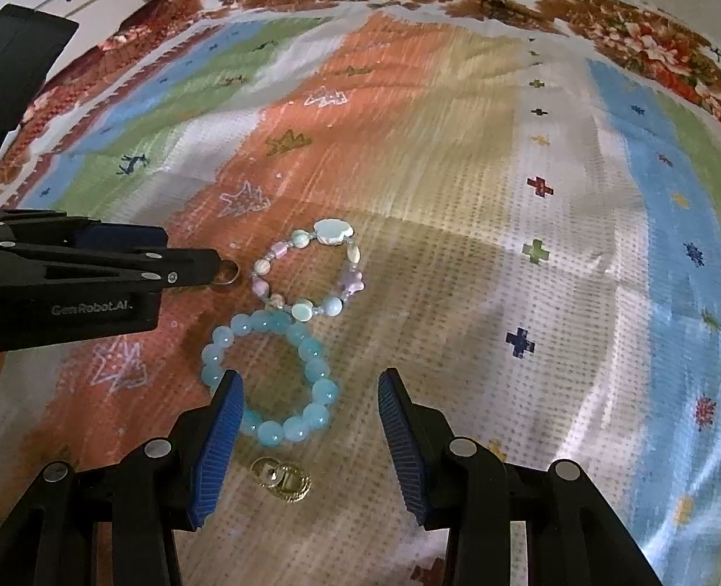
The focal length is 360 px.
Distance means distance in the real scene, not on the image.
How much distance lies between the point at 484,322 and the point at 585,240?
0.093 metres

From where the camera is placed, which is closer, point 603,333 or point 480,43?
point 603,333

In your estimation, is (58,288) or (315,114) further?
(315,114)

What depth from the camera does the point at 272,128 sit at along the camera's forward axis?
27.6cm

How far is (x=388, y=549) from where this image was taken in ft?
0.398

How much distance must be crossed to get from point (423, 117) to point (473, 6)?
40.7 centimetres

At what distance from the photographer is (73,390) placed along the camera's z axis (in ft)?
0.512

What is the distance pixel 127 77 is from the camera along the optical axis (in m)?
0.430

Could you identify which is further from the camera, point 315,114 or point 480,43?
point 480,43

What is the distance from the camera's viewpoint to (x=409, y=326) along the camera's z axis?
0.175 m

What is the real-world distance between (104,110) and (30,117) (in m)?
0.297

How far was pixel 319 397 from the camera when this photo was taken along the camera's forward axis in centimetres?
15.7

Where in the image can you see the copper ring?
(226, 278)

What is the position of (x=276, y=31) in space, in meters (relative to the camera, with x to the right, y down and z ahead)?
(-0.112, -0.390, 0.424)

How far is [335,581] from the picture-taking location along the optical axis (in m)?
0.114

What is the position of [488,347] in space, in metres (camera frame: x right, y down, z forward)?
(0.062, 0.026, 0.164)

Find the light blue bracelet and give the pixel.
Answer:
(271, 374)

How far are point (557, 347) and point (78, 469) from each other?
0.862 ft

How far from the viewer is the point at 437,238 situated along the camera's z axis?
7.85 inches
